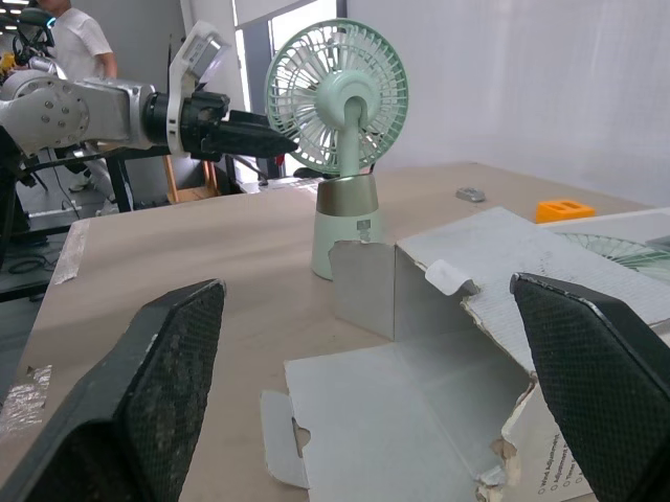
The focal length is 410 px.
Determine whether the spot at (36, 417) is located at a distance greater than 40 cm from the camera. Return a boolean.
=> False
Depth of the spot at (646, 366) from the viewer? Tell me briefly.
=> Roughly 6.2 cm from the viewpoint.
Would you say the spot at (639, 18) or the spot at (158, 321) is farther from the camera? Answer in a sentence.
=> It would be the spot at (639, 18).
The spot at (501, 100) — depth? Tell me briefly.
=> Approximately 90.4 cm.
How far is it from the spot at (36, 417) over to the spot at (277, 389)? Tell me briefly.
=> ~15.0 cm
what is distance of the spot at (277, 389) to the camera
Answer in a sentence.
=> It's 27.1 cm away.
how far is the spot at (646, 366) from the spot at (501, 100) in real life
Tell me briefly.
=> Close to 97.2 cm.
